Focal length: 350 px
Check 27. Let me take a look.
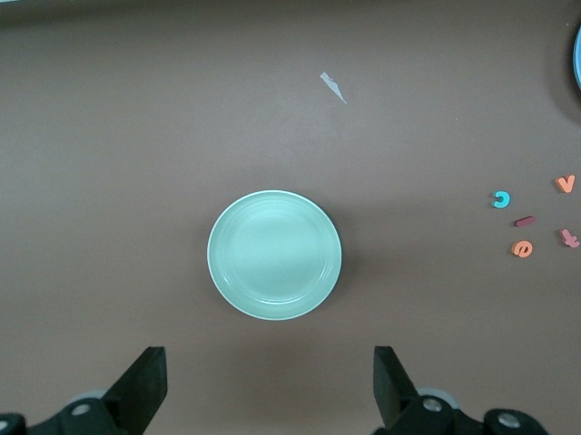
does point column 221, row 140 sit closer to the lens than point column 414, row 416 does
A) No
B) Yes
A
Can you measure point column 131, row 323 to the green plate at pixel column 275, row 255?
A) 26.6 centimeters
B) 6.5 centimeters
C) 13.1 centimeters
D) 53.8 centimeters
A
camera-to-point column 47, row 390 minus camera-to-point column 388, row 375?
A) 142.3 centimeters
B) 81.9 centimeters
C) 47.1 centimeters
C
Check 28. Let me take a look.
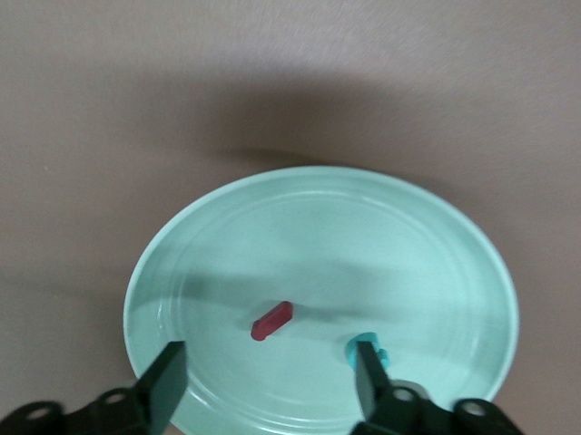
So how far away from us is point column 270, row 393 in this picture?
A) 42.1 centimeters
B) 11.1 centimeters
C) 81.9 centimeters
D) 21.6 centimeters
D
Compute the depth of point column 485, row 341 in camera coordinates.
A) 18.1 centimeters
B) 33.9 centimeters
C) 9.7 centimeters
A
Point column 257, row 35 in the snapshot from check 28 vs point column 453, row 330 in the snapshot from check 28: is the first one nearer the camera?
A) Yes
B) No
A
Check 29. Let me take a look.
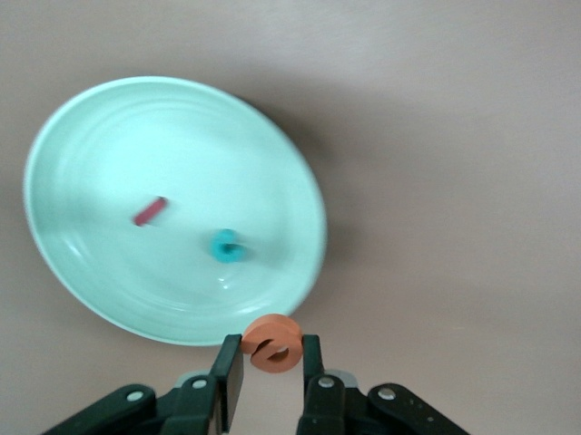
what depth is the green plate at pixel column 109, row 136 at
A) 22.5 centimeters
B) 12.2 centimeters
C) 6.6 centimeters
A
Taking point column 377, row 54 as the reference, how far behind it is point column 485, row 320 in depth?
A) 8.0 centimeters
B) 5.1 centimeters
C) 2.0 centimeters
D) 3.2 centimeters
A
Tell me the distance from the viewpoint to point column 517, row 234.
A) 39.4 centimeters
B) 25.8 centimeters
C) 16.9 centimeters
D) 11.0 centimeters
B
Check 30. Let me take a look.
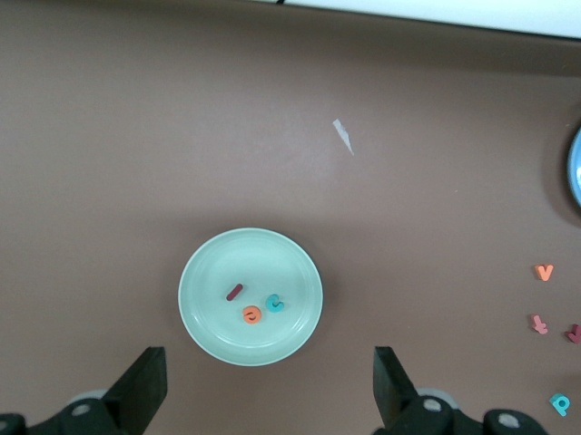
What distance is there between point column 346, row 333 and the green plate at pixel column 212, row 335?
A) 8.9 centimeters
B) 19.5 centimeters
B
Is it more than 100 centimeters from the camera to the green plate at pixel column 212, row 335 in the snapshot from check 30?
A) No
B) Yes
A
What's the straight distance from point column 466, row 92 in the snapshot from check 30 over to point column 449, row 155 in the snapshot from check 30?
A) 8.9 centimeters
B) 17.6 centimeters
A
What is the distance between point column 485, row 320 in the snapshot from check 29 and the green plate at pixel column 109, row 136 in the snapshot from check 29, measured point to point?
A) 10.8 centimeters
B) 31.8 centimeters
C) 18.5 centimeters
B
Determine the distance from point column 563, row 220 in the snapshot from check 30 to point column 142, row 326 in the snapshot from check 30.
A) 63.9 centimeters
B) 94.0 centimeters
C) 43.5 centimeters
A
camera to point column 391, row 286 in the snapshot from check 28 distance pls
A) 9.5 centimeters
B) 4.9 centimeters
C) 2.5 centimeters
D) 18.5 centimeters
D
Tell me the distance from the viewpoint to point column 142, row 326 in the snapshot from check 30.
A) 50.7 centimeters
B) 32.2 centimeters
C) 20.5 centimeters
A
